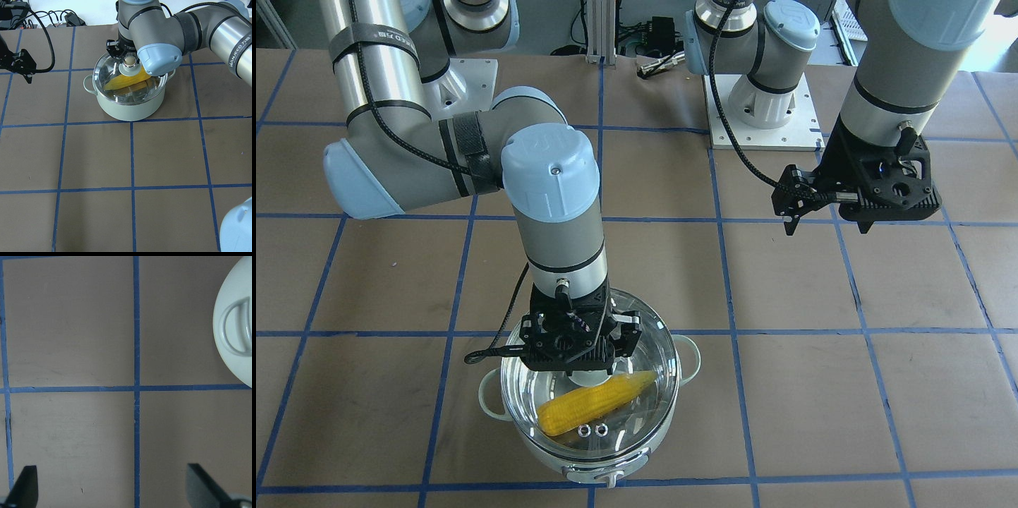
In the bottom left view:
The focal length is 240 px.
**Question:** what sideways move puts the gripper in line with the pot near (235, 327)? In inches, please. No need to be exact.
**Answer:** 7 to the right

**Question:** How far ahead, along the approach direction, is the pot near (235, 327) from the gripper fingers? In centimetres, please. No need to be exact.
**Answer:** 16

